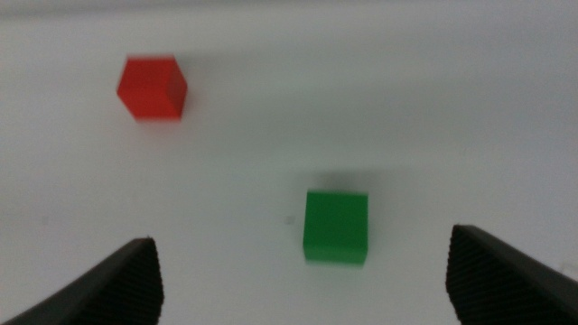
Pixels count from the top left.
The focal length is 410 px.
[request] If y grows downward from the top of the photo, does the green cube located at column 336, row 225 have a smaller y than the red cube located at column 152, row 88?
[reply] no
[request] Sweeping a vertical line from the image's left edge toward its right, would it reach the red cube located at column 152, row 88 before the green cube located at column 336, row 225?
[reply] yes
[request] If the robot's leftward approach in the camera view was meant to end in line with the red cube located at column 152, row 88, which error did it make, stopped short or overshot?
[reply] stopped short
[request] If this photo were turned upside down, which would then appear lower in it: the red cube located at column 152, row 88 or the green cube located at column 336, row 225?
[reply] the red cube
